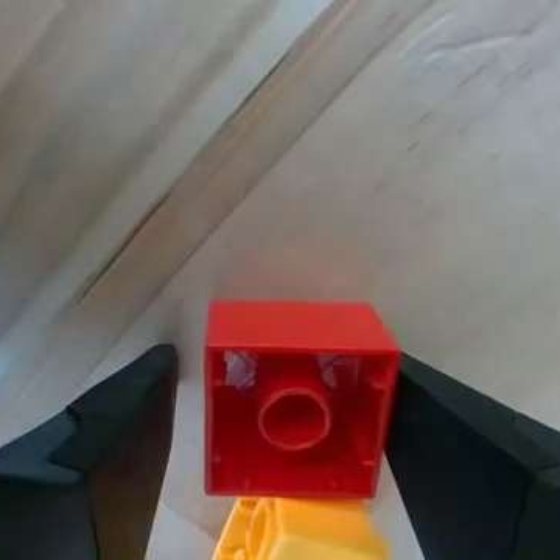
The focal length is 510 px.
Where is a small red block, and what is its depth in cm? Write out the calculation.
Pixel: (291, 399)
Edge pixels: (298, 496), (304, 300)
Size in the image = sqrt((304 - 298)**2 + (496 - 300)**2) = 196 px
Real size ~ 3.7 cm
Distance = focal length * real size / size in the image = 510 * 3.7 / 196 = 9.6 cm
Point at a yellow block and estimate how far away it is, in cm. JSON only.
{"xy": [297, 528], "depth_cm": 9.1}
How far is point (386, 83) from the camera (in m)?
0.090
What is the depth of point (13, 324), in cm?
10.8
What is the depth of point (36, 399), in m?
0.115
